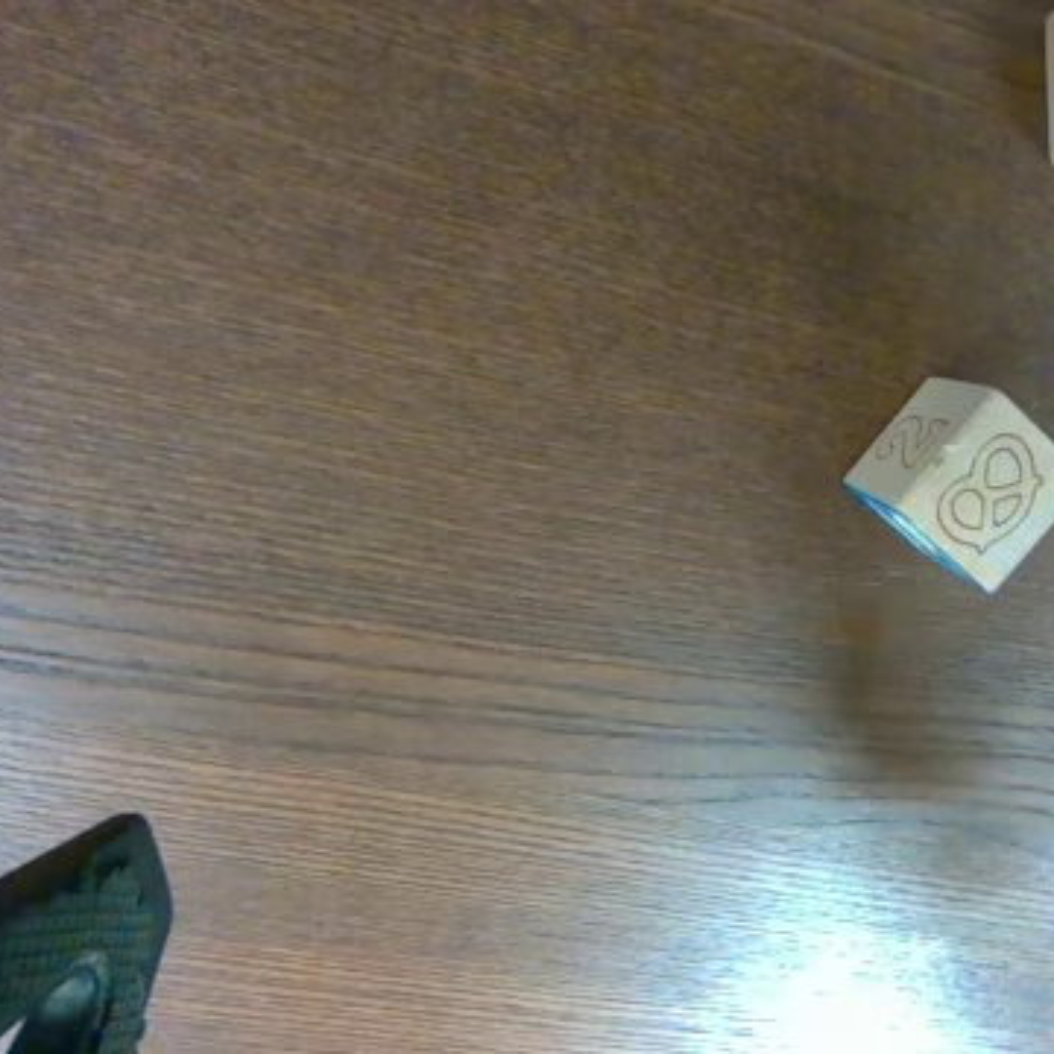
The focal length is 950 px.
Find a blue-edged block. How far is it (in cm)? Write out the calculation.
Pixel: (961, 481)
Edges: (896, 417), (1041, 541)
Size in the image = √((1041 - 896)² + (541 - 417)²) = 191 px
True size ≈ 3.9 cm
Depth = focal length · true size / size in the image = 950 · 3.9 / 191 = 19.4 cm
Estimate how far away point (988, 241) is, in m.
0.208
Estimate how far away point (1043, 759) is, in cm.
24.1
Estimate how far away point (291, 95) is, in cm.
18.1
